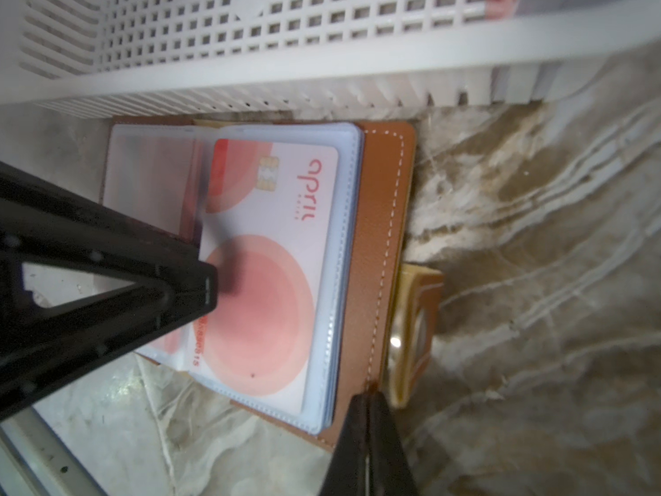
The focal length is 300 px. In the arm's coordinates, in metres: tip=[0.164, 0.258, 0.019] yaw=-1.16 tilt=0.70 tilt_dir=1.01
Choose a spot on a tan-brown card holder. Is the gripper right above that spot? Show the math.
Tan-brown card holder: at (377, 233)
Where the gripper would land: (372, 403)
Gap right in the picture: about 0.006 m
Gap up in the picture: about 0.052 m
Picture right, in the arm's axes = (cos(yaw), sin(yaw)) = (cos(-1.16), sin(-1.16)) = (0.399, -0.917)
Picture up, in the arm's axes = (-sin(yaw), cos(yaw)) = (0.917, 0.399)
Move = gap right * picture right + gap up * picture up = 0.006 * (0.399, -0.917) + 0.052 * (0.917, 0.399) = (0.050, 0.015) m
Goal = tip + move = (0.164, 0.258) + (0.050, 0.015) = (0.214, 0.273) m
Length of the move = sqrt(0.050^2 + 0.015^2) = 0.052 m
Lined up (within 0.02 m)? 0.052 >= 0.02, so no
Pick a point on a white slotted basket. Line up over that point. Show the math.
White slotted basket: at (271, 71)
Where the gripper would land: (372, 403)
Gap right in the picture: about -0.005 m
Gap up in the picture: about 0.084 m
Picture right, in the arm's axes = (cos(yaw), sin(yaw)) = (cos(-1.16), sin(-1.16)) = (0.399, -0.917)
Picture up, in the arm's axes = (-sin(yaw), cos(yaw)) = (0.917, 0.399)
Move = gap right * picture right + gap up * picture up = -0.005 * (0.399, -0.917) + 0.084 * (0.917, 0.399) = (0.075, 0.038) m
Goal = tip + move = (0.164, 0.258) + (0.075, 0.038) = (0.239, 0.296) m
Length of the move = sqrt(0.075^2 + 0.038^2) = 0.084 m
Already lined up (within 0.02 m)? 0.084 >= 0.02, so no
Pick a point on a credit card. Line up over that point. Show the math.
Credit card: at (280, 260)
Where the gripper would land: (372, 403)
Gap right in the picture: about -0.027 m
Gap up in the picture: about 0.045 m
Picture right, in the arm's axes = (cos(yaw), sin(yaw)) = (cos(-1.16), sin(-1.16)) = (0.399, -0.917)
Picture up, in the arm's axes = (-sin(yaw), cos(yaw)) = (0.917, 0.399)
Move = gap right * picture right + gap up * picture up = -0.027 * (0.399, -0.917) + 0.045 * (0.917, 0.399) = (0.030, 0.043) m
Goal = tip + move = (0.164, 0.258) + (0.030, 0.043) = (0.194, 0.301) m
Length of the move = sqrt(0.030^2 + 0.043^2) = 0.052 m
Already lined up (within 0.02 m)? 0.052 >= 0.02, so no
